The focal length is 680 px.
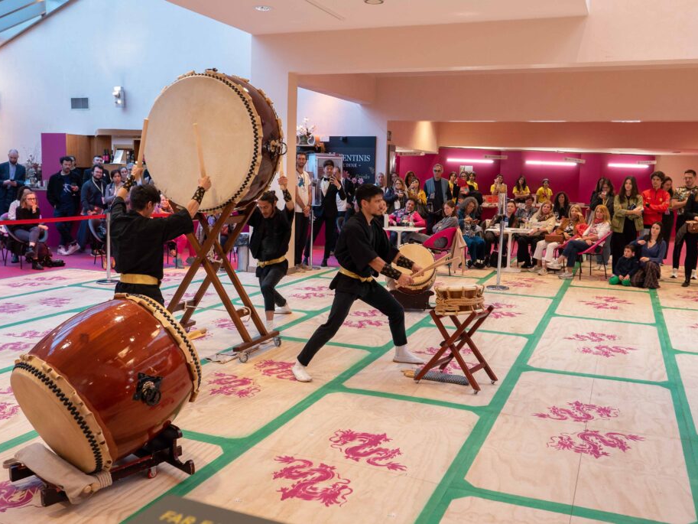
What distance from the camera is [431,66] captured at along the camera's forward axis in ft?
28.3

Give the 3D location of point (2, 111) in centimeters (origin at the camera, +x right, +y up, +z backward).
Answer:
(-847, 368, -1664)

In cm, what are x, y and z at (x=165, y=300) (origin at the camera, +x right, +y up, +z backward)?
(-203, -42, -752)

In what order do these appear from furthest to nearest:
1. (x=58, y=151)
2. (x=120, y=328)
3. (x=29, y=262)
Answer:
(x=58, y=151), (x=29, y=262), (x=120, y=328)

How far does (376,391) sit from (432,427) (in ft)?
2.39

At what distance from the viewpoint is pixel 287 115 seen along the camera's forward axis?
31.7 feet

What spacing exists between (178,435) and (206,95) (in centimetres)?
252

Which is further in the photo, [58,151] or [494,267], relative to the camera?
[58,151]

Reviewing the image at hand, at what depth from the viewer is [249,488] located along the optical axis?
10.6 feet

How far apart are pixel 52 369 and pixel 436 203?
9.44m

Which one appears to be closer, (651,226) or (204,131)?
(204,131)

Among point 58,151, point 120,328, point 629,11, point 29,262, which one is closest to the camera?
point 120,328

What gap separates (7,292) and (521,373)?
588 cm

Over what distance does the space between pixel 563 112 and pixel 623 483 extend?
9478 mm

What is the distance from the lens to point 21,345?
18.2 feet

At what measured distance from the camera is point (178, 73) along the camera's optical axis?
14733 millimetres

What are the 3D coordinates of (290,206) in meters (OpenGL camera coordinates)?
(-0.51, 0.49, -5.96)

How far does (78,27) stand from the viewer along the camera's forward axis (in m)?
15.6

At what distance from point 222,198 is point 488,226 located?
7.67 m

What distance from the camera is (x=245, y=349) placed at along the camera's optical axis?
5369 mm

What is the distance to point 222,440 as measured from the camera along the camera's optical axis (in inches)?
149

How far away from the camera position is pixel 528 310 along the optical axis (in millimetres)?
7676

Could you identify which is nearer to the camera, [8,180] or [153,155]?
[153,155]
